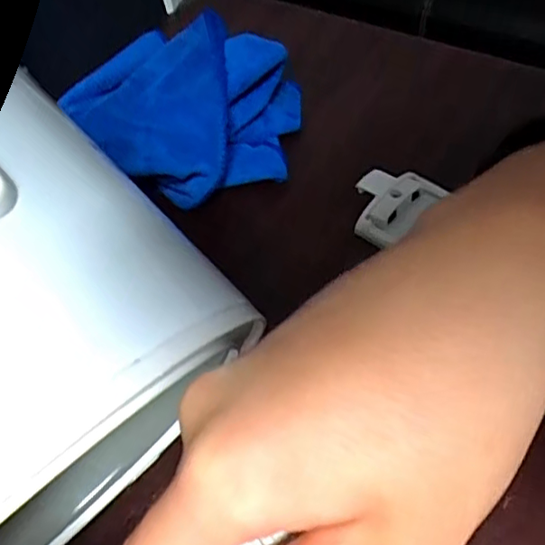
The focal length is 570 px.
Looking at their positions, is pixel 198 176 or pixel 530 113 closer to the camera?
pixel 198 176

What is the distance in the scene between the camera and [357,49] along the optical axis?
578 millimetres

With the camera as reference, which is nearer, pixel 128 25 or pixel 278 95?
pixel 278 95

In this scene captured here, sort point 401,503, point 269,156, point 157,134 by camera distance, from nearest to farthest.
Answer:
1. point 401,503
2. point 157,134
3. point 269,156

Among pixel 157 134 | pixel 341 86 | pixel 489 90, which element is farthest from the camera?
pixel 341 86

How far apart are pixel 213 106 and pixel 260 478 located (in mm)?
336

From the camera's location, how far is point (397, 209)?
40.6 cm

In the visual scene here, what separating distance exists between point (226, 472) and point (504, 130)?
25.58 inches

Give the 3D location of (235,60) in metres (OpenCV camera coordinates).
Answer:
(-0.027, -0.157, 0.424)

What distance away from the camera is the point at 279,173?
43.1cm

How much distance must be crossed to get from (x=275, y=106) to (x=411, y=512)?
15.87 inches

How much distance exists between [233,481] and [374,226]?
308 mm

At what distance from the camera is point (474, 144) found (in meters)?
0.713

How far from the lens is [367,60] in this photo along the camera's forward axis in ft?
1.874

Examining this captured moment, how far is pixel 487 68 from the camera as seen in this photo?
523mm

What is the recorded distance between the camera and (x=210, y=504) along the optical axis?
113 millimetres

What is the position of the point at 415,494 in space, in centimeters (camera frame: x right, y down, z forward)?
(2.8, 4.4, 11.2)

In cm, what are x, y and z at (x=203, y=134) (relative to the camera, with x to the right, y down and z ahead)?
(-4.8, -9.5, 39.7)

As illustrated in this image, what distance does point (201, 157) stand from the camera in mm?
395

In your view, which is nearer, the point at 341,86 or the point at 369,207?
the point at 369,207

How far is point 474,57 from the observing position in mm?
516

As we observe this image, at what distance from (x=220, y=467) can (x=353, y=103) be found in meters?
0.597

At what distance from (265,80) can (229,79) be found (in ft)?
0.104
